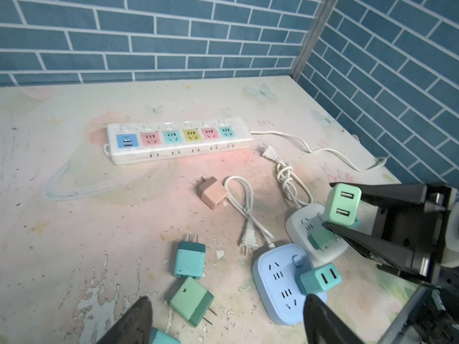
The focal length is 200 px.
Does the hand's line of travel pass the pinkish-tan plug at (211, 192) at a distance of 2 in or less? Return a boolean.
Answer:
false
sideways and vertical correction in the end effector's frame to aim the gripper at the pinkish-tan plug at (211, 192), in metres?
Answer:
left: 0.029 m, then down: 0.082 m
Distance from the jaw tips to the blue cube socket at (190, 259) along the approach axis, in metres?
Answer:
0.145 m
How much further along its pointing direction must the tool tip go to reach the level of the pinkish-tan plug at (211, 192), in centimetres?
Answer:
24.9 cm
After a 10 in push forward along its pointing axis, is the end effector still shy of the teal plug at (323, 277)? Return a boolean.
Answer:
false
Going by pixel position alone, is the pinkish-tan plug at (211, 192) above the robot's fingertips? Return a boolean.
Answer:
true
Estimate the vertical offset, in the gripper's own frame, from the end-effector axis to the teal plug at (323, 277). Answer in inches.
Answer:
down: 5.5 in
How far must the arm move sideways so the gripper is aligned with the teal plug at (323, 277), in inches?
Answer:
right: 5.1 in
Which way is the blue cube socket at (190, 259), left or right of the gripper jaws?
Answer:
left
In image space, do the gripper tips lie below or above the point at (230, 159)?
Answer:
below
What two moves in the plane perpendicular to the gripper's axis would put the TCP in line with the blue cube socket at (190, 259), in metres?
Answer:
left: 0.053 m, then down: 0.128 m
